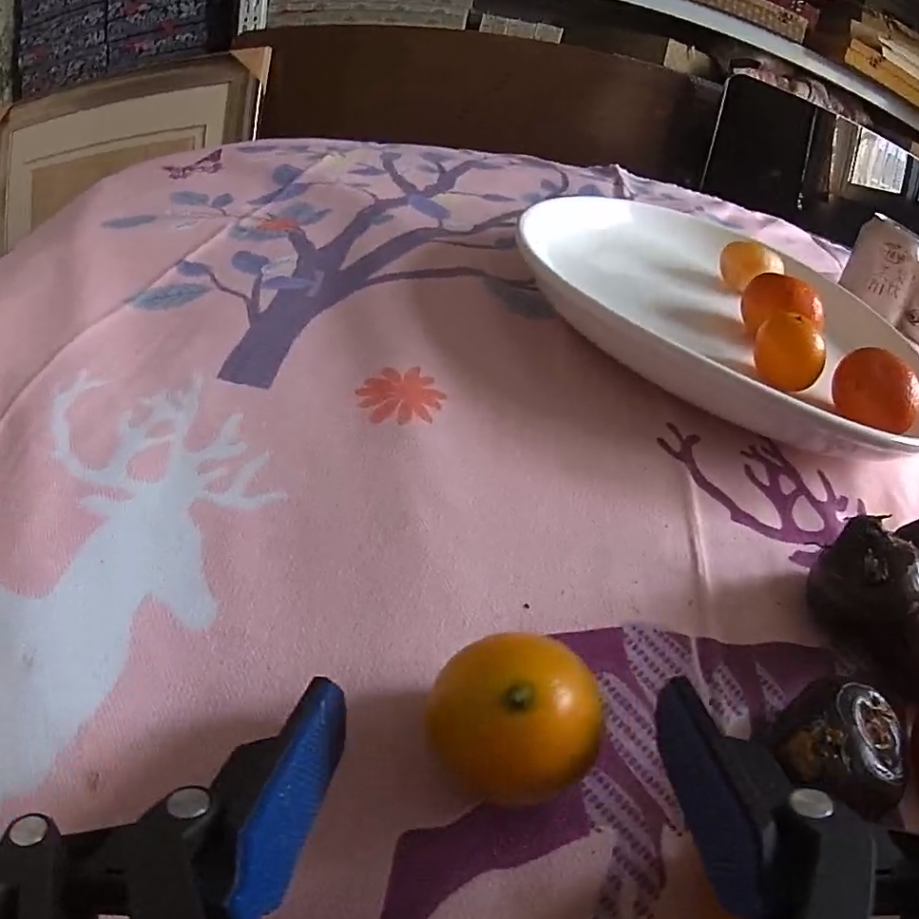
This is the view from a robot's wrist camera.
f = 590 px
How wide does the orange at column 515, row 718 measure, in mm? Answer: 35 mm
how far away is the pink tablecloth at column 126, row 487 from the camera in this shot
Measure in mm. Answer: 155 mm
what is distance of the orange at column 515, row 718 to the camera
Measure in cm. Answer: 10.4 cm
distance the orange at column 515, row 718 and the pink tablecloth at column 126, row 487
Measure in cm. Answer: 13.9 cm
